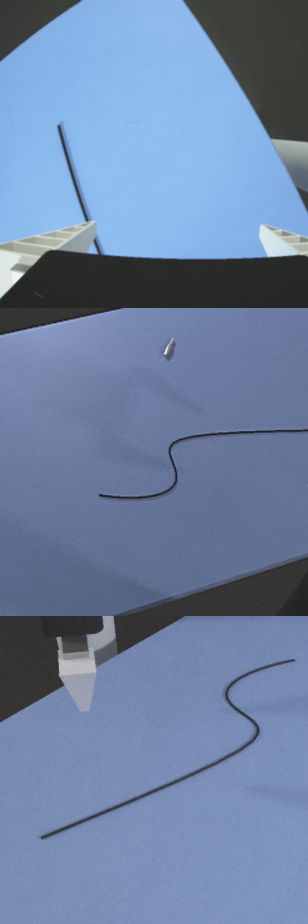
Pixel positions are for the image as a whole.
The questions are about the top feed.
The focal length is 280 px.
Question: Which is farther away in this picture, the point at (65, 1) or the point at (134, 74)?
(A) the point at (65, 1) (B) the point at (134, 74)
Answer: (A)

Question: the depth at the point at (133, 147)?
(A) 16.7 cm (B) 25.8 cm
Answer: (B)

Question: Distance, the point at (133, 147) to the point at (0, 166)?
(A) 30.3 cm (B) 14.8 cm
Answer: (B)

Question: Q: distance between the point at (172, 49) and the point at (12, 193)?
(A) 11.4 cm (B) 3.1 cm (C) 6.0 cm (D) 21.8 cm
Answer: (D)

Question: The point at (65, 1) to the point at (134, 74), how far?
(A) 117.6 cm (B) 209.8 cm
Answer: (A)

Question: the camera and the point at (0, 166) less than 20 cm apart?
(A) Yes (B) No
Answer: (B)

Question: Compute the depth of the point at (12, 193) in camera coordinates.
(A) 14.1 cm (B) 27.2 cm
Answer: (B)

